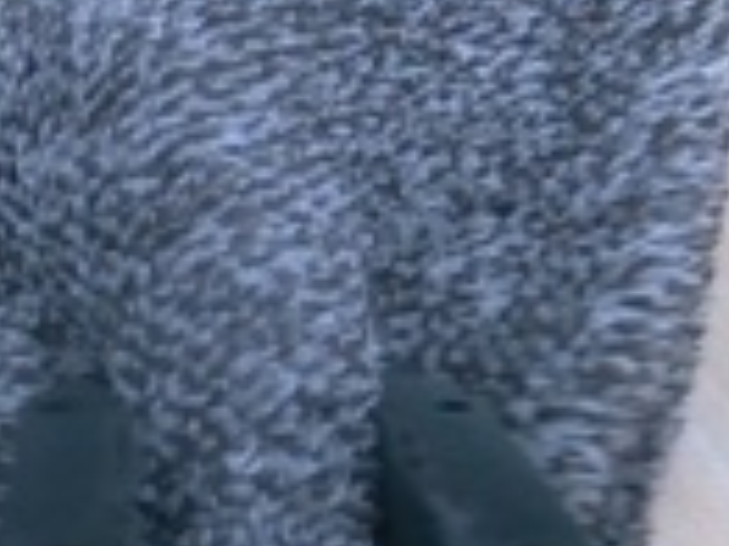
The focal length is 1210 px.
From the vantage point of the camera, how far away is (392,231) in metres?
0.117

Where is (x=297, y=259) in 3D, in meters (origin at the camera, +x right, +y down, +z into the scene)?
(-0.006, -0.001, 0.106)

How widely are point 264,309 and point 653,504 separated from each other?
3.8 centimetres

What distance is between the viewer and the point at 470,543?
0.077 metres

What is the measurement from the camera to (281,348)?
0.324 ft

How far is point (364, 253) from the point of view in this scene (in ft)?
0.366

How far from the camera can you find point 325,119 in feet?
0.397

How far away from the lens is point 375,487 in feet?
0.304

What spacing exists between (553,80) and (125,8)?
1.75 inches

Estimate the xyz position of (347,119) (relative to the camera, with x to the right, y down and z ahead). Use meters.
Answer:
(-0.002, -0.015, 0.122)

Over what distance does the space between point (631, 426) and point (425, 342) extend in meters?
0.018

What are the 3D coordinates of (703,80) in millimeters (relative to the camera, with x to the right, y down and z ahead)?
(33, -19, 131)

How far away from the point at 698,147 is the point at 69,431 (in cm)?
6.9

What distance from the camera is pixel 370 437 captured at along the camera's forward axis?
0.095 metres

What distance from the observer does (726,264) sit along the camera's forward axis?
0.435 ft

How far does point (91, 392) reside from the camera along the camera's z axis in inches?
3.70

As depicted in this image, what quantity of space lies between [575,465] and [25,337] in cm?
4.7
